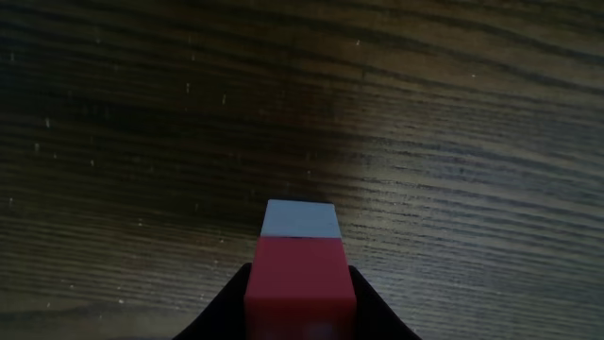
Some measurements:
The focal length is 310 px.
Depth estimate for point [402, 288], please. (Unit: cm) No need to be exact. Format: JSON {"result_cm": 13}
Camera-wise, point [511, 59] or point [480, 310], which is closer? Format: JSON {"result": "point [511, 59]"}
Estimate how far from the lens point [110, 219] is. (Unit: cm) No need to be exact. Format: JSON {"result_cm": 12}
